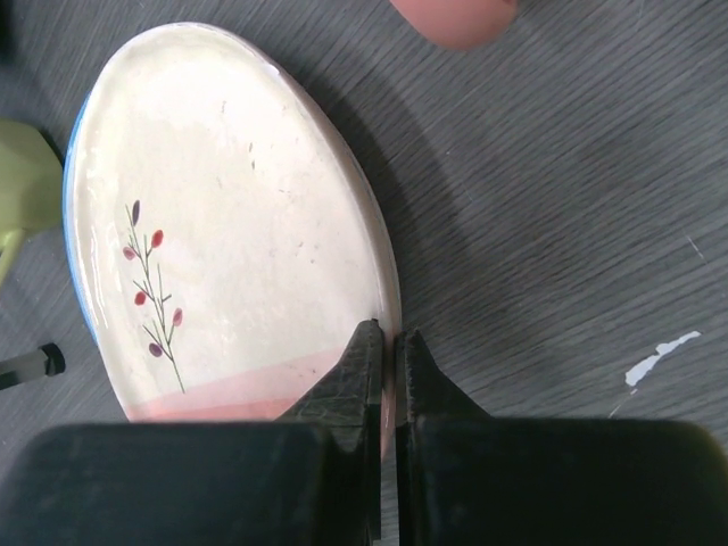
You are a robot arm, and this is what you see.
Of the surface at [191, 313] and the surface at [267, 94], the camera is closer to the surface at [267, 94].
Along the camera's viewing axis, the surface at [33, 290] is 14 inches out.
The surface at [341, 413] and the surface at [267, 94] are 5 inches apart.
